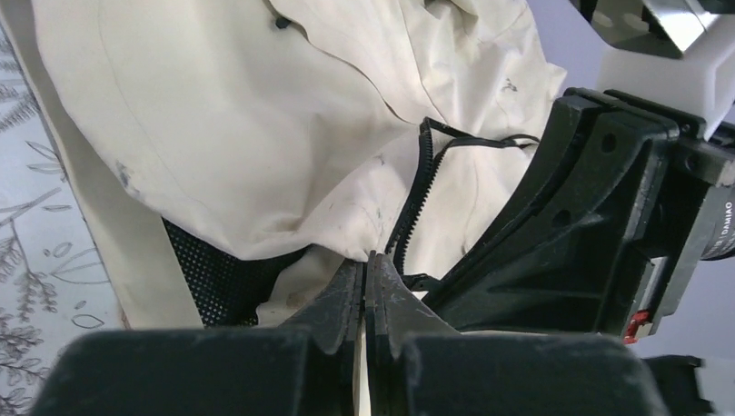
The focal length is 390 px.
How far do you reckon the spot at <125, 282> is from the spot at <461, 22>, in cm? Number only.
40.4
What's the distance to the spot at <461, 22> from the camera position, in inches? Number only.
16.6
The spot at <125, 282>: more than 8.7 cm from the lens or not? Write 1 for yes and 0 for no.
1
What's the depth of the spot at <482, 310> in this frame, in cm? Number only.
18.1
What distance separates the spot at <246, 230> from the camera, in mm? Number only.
199
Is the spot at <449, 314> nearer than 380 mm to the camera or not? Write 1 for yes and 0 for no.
1
